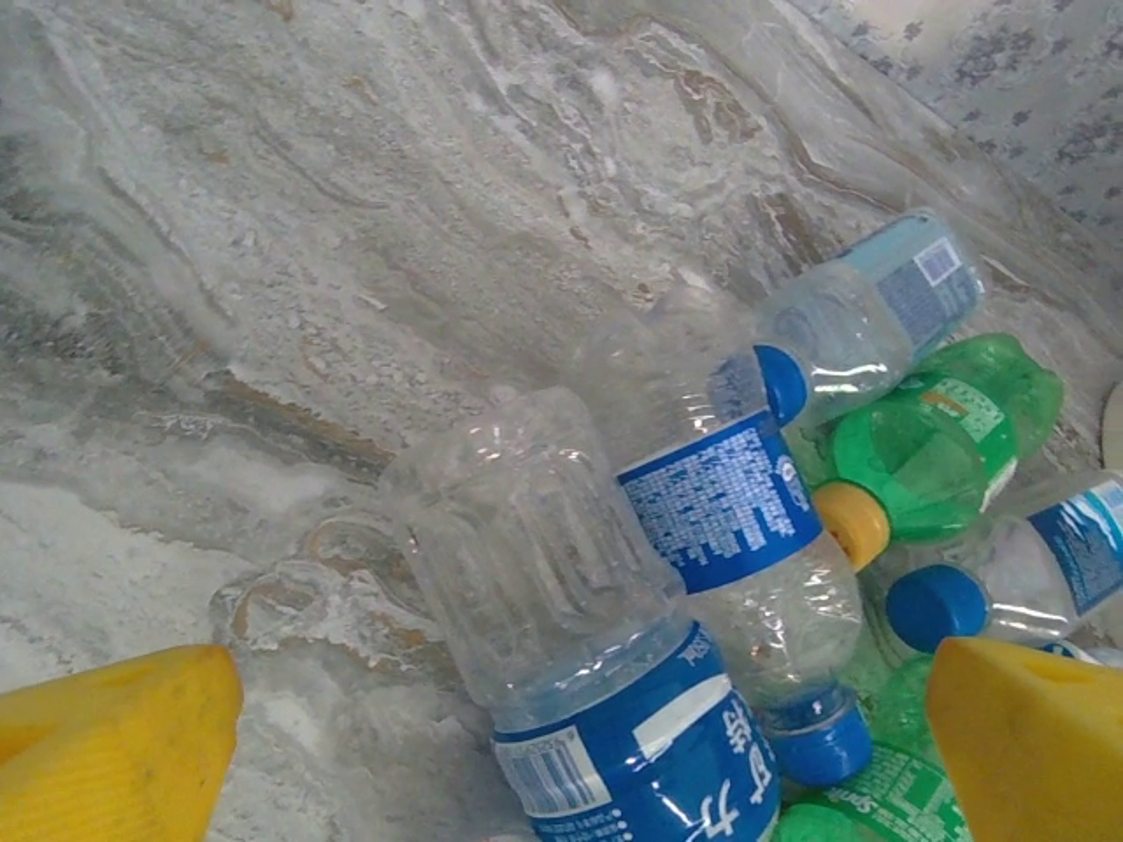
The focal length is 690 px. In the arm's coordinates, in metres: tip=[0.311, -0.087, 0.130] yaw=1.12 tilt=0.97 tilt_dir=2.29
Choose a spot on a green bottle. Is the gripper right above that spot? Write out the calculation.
Green bottle: at (922, 456)
Where the gripper would land: (371, 703)
Gap right in the image ≈ 0.175 m
Gap up in the image ≈ 0.084 m
Image right, in the arm's axes = (cos(yaw), sin(yaw)) = (cos(1.12), sin(1.12)) = (0.436, 0.900)
Image up, in the arm's axes = (-sin(yaw), cos(yaw)) = (-0.900, 0.436)
Move = gap right × image right + gap up × image up = 0.175 × (0.436, 0.900) + 0.084 × (-0.900, 0.436) = (0.001, 0.194) m
Target = tip + move = (0.311, -0.087) + (0.001, 0.194) = (0.312, 0.107) m
Length of the move = √(0.001² + 0.194²) = 0.194 m
Lined up (within 0.02 m)? 0.194 ≥ 0.02, so no
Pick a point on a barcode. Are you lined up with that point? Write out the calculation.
Barcode: at (551, 772)
Where the gripper would land: (371, 703)
Gap right in the image ≈ 0.030 m
Gap up in the image ≈ -0.016 m
Image right, in the arm's axes = (cos(yaw), sin(yaw)) = (cos(1.12), sin(1.12)) = (0.436, 0.900)
Image up, in the arm's axes = (-sin(yaw), cos(yaw)) = (-0.900, 0.436)
Move = gap right × image right + gap up × image up = 0.030 × (0.436, 0.900) + (-0.016) × (-0.900, 0.436) = (0.027, 0.020) m
Target = tip + move = (0.311, -0.087) + (0.027, 0.020) = (0.338, -0.067) m
Length of the move = √(0.027² + 0.020²) = 0.034 m
Lined up (within 0.02 m)? 0.034 ≥ 0.02, so no
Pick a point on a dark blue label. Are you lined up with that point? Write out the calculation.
Dark blue label: at (1078, 527)
Where the gripper would land: (371, 703)
Gap right in the image ≈ 0.264 m
Gap up in the image ≈ 0.068 m
Image right, in the arm's axes = (cos(yaw), sin(yaw)) = (cos(1.12), sin(1.12)) = (0.436, 0.900)
Image up, in the arm's axes = (-sin(yaw), cos(yaw)) = (-0.900, 0.436)
Move = gap right × image right + gap up × image up = 0.264 × (0.436, 0.900) + 0.068 × (-0.900, 0.436) = (0.054, 0.267) m
Target = tip + move = (0.311, -0.087) + (0.054, 0.267) = (0.365, 0.180) m
Length of the move = √(0.054² + 0.267²) = 0.272 m
Lined up (within 0.02 m)? 0.272 ≥ 0.02, so no
